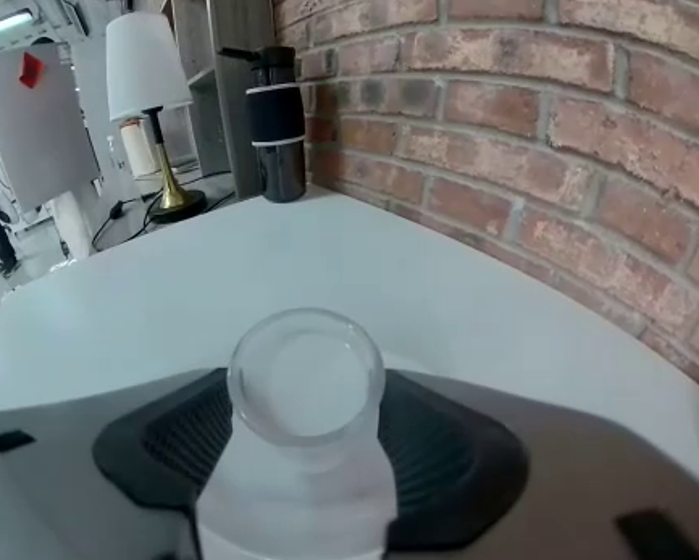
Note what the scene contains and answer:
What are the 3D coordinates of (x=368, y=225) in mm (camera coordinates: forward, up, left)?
(350, 79, -29)

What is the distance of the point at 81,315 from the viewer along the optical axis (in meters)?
0.173

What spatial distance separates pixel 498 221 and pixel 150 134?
1.085 meters

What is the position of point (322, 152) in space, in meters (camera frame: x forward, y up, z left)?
(0.425, 0.242, 0.045)

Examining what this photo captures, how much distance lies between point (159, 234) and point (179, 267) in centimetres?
11.9

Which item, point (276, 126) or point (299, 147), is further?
point (299, 147)

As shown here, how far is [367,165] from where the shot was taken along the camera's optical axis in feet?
1.217

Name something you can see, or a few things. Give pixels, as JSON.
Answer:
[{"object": "small frosted glass cup", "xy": [305, 389]}]

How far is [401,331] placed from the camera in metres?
0.211

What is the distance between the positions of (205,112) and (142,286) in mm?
560

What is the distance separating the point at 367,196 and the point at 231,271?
258 millimetres

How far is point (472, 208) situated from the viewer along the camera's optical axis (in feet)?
0.957

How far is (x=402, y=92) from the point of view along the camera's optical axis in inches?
10.67

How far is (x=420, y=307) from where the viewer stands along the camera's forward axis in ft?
0.763

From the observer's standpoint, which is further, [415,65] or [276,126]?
[276,126]

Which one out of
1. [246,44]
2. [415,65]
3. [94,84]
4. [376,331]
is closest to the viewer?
[376,331]

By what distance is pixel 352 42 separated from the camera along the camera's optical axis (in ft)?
0.876

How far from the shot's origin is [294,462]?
125 mm
